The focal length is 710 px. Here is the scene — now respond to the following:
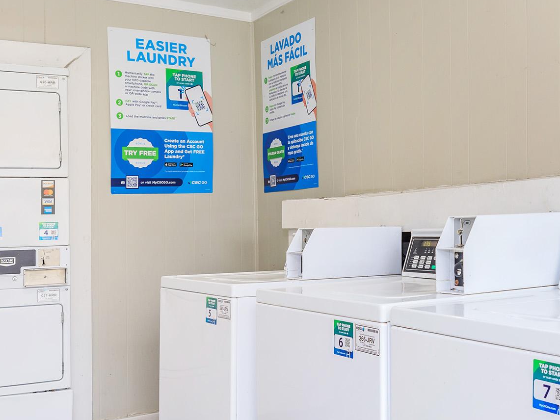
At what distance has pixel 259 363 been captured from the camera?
2.20 metres

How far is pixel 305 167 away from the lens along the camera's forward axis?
13.1 ft

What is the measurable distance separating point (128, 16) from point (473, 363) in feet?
11.1

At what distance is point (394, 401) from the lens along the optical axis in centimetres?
165

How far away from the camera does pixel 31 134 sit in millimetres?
3653

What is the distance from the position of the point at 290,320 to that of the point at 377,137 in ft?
5.22

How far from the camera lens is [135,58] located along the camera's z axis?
4.21 metres

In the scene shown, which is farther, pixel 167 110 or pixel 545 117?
pixel 167 110

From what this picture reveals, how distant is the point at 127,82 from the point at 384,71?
157 centimetres

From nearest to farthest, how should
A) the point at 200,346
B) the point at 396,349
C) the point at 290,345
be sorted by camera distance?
the point at 396,349 < the point at 290,345 < the point at 200,346

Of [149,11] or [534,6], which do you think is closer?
[534,6]

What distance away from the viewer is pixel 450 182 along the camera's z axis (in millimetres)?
2975

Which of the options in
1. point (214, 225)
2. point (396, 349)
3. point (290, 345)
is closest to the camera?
point (396, 349)

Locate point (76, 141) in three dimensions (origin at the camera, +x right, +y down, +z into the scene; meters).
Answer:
(-1.11, -0.37, 3.99)

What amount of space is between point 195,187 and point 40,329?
127 cm

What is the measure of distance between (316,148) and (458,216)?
190cm

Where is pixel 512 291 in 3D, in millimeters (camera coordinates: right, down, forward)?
(667, 235, 1995)

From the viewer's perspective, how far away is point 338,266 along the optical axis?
2738mm

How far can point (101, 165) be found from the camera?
4082 millimetres

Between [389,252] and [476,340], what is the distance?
1.52 metres

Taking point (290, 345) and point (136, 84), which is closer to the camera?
point (290, 345)

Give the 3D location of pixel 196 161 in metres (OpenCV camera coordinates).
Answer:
(-0.50, -0.29, 4.36)

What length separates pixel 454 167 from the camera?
2.96 meters
